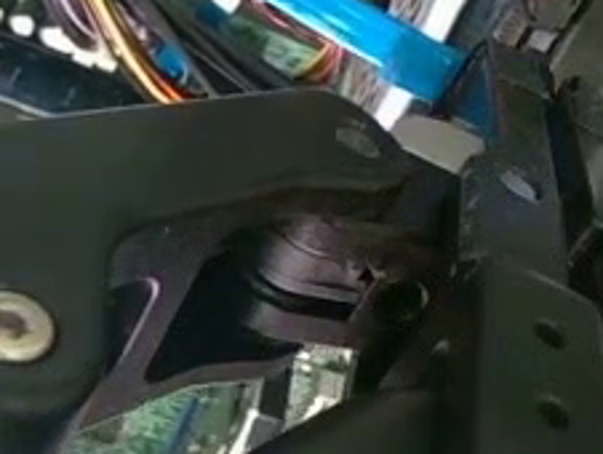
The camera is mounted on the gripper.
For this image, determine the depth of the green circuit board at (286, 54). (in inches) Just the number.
11.7

